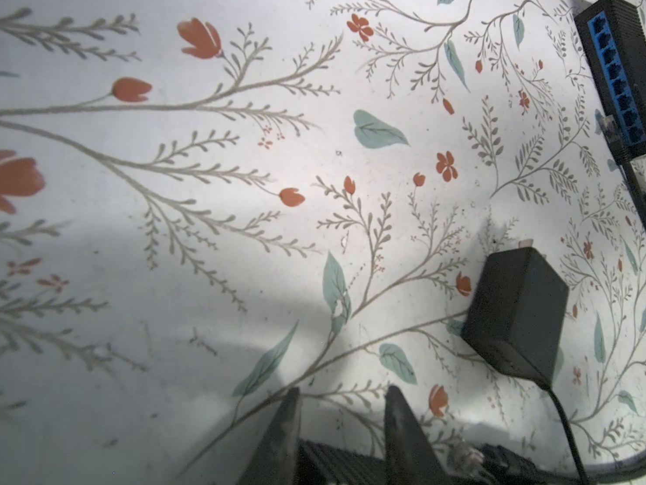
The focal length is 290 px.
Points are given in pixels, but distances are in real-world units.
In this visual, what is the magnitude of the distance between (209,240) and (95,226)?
31mm

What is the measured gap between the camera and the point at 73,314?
86 mm

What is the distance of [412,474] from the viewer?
0.062m

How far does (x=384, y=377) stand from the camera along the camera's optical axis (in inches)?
4.75

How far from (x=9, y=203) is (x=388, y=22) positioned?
175 mm

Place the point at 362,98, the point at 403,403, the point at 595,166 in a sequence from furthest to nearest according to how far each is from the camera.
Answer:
the point at 595,166 > the point at 362,98 > the point at 403,403

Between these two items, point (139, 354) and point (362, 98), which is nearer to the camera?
point (139, 354)

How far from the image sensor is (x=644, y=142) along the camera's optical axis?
240mm

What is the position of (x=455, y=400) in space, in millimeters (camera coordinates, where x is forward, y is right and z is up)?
(133, 61, -68)

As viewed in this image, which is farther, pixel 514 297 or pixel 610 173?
pixel 610 173

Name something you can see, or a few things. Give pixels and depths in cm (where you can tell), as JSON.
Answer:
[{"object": "clear plug", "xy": [465, 457]}, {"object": "switch", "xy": [332, 467]}, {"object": "black power adapter", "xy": [517, 314], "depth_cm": 12.4}]

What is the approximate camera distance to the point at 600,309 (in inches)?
7.76

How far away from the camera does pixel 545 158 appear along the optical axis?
0.201 metres

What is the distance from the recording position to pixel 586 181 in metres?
0.221

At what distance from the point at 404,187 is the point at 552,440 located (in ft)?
0.504

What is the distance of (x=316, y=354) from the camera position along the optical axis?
0.111 m

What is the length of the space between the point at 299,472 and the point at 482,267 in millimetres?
125

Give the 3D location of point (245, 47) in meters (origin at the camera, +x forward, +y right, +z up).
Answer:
(0.121, -0.031, 0.074)
